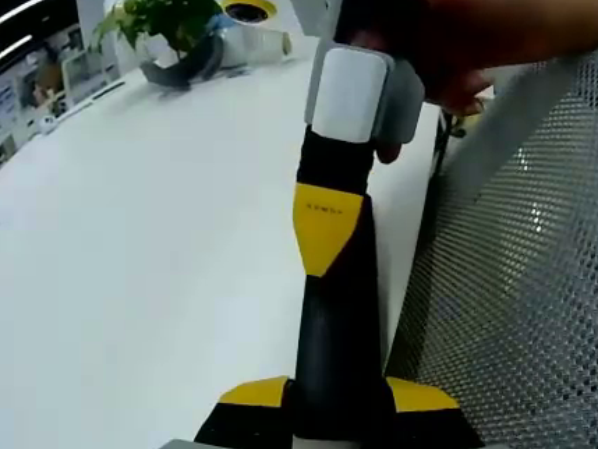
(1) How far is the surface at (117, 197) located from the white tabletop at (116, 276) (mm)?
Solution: 111
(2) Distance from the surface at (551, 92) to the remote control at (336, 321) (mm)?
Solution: 161
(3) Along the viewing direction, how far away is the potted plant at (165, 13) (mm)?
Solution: 450
